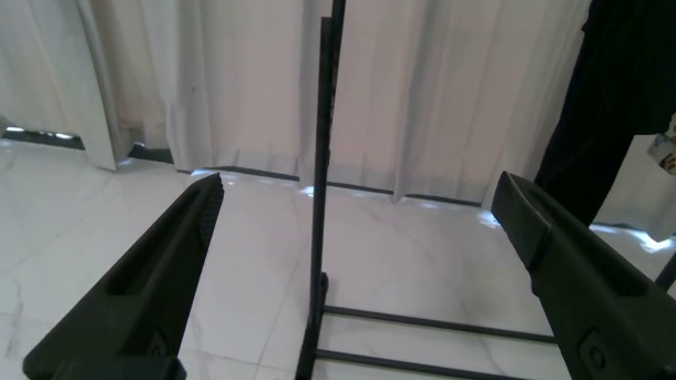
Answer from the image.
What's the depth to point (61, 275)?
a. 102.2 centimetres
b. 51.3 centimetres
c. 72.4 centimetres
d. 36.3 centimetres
a
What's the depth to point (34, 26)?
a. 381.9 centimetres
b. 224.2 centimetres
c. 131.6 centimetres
c
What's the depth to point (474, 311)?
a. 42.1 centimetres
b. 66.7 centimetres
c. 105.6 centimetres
c
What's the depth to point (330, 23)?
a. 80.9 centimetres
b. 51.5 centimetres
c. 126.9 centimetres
b
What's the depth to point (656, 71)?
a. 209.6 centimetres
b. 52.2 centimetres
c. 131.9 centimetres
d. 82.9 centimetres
b
